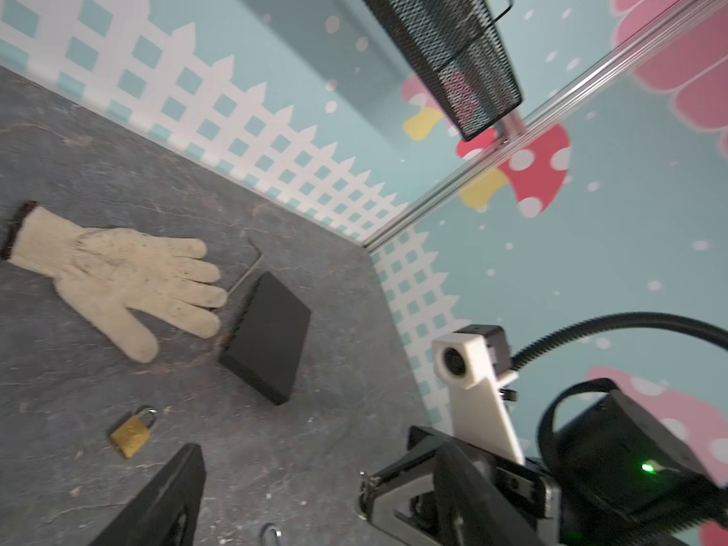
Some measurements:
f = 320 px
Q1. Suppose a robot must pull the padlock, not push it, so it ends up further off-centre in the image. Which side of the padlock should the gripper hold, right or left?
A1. Left

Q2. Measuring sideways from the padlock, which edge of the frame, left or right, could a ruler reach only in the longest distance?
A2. Right

